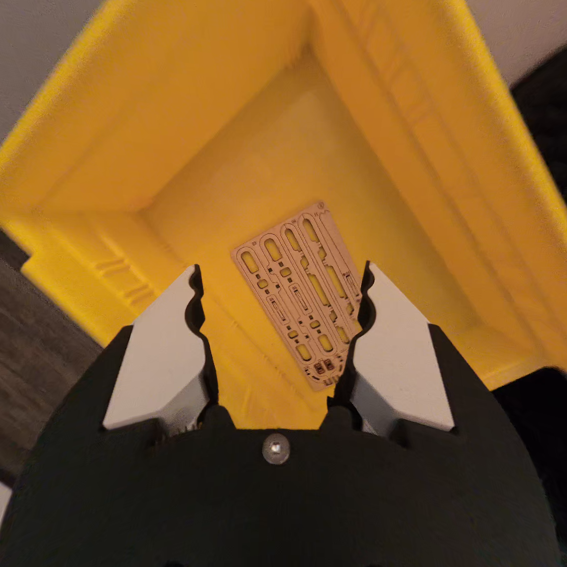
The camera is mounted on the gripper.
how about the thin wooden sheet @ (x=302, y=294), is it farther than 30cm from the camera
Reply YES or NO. NO
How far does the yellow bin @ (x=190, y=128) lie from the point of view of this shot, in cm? 16.2
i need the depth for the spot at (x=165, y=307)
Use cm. 9.6
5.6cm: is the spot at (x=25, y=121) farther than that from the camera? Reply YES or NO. YES
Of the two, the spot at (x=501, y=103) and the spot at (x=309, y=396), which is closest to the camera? spot at (x=501, y=103)
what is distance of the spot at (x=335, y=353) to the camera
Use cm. 23.2
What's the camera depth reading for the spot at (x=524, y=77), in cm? 16.4
